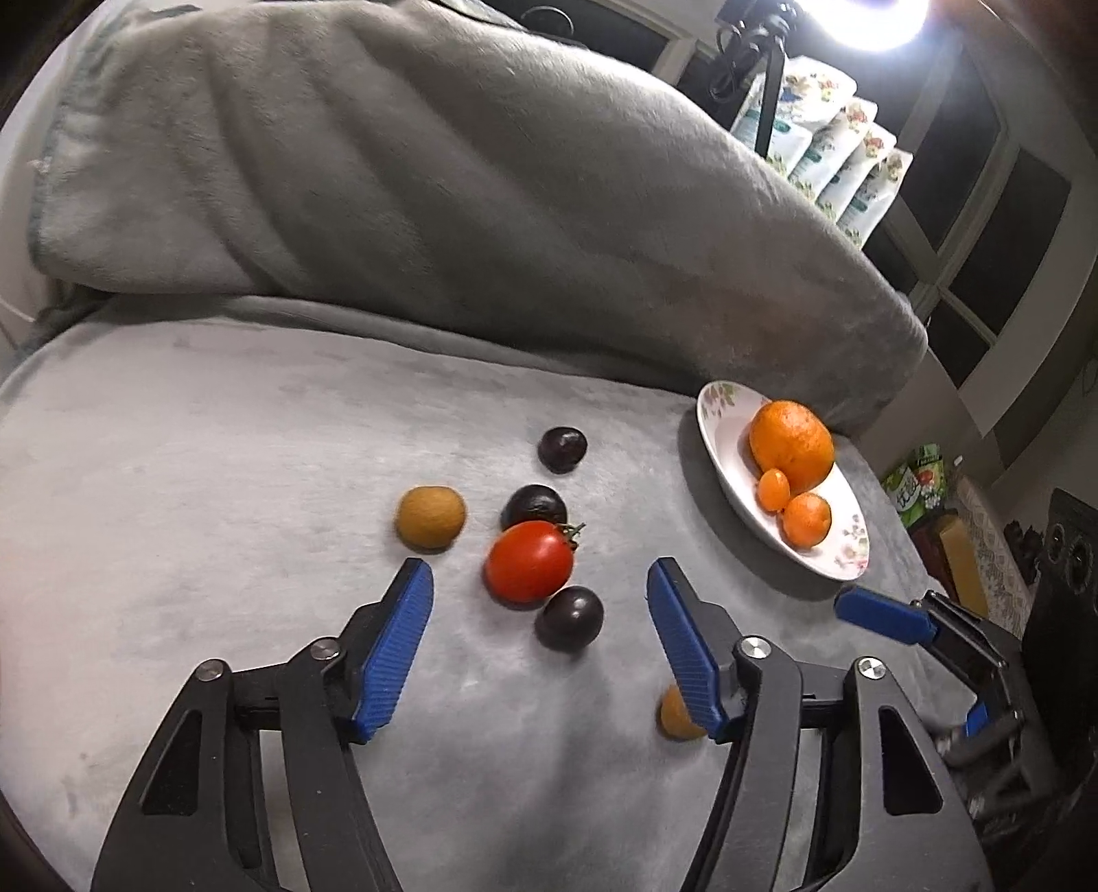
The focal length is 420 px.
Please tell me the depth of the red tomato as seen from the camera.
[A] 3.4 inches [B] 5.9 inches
B
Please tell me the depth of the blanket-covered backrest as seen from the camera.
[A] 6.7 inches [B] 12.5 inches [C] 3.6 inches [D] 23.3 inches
A
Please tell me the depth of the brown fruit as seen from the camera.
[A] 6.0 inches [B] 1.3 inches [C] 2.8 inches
A
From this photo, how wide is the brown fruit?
1.1 inches
